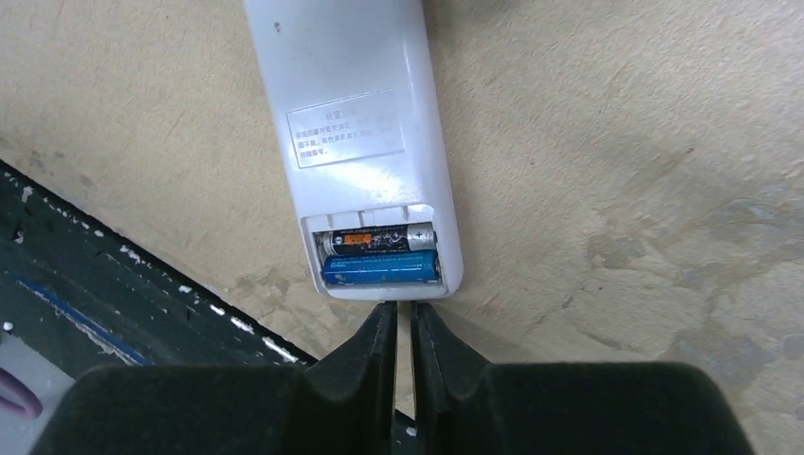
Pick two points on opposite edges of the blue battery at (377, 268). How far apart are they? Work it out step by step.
True span ~ 4.0 cm
Endpoints: (323, 272), (437, 265)
Span in pixels = sqrt((437 - 323)**2 + (272 - 265)**2) = 114 px
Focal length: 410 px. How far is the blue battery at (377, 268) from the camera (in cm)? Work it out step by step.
Depth = focal length * true span / span in pixels = 410 * 4.0 / 114 = 14.4 cm
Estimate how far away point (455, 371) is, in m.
0.08
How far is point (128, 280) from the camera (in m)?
0.21
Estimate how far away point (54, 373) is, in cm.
25.7
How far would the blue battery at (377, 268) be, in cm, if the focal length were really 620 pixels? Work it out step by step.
Depth = focal length * true span / span in pixels = 620 * 4.0 / 114 = 21.8 cm
